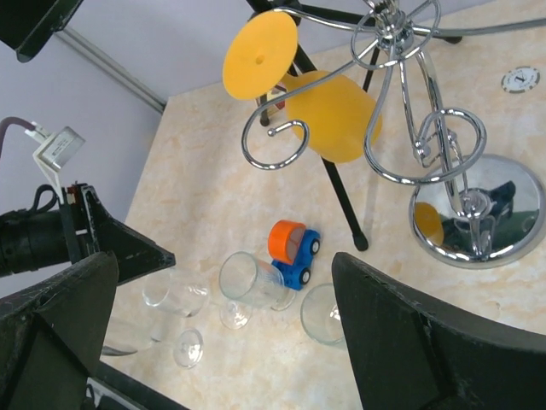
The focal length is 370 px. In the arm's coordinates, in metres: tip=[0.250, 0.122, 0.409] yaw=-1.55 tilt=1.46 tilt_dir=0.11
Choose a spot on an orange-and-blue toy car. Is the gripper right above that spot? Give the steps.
Orange-and-blue toy car: at (293, 239)
Spot straight below the gripper: (438, 373)
Gap right in the image ~ -0.134 m
Gap up in the image ~ 0.186 m
Image right, in the arm's axes = (cos(yaw), sin(yaw)) = (cos(-1.55), sin(-1.55)) = (0.021, -1.000)
Image up, in the arm's axes = (-sin(yaw), cos(yaw)) = (1.000, 0.021)
Move = gap right * image right + gap up * image up = -0.134 * (0.021, -1.000) + 0.186 * (1.000, 0.021) = (0.183, 0.138) m
Goal = tip + move = (0.250, 0.122) + (0.183, 0.138) = (0.433, 0.260) m
Length of the move = sqrt(0.183**2 + 0.138**2) = 0.229 m
Lined up (within 0.02 m)? 0.229 >= 0.02, so no
